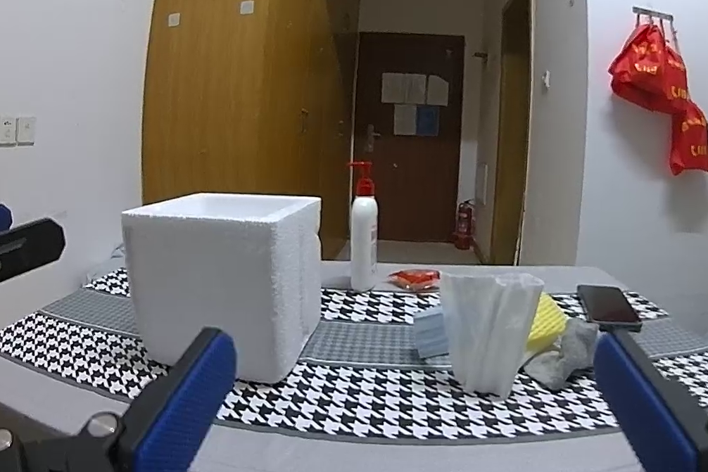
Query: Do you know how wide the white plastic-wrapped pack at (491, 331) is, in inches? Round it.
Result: It's about 3 in across.
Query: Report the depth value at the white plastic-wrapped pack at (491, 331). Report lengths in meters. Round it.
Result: Roughly 0.38 m.
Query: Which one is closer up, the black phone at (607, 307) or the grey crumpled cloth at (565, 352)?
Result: Looks like the grey crumpled cloth.
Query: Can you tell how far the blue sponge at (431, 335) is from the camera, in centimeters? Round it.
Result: The depth is 45 cm.
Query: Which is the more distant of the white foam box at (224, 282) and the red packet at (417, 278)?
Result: That would be the red packet.
